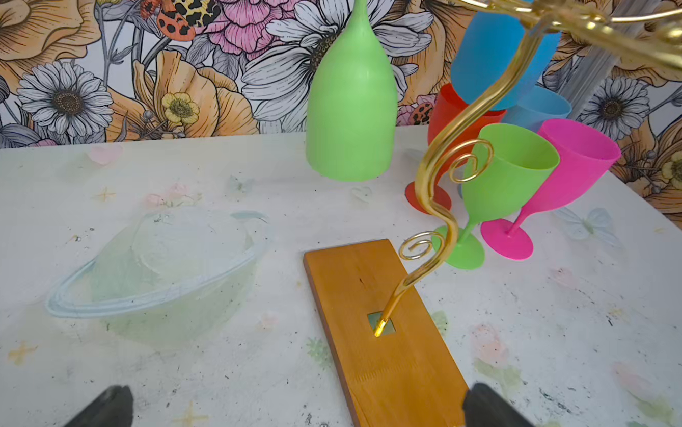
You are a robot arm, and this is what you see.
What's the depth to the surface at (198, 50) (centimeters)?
51.4 centimeters
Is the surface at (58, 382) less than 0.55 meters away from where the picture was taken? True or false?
true
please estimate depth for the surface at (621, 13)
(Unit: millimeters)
733 millimeters
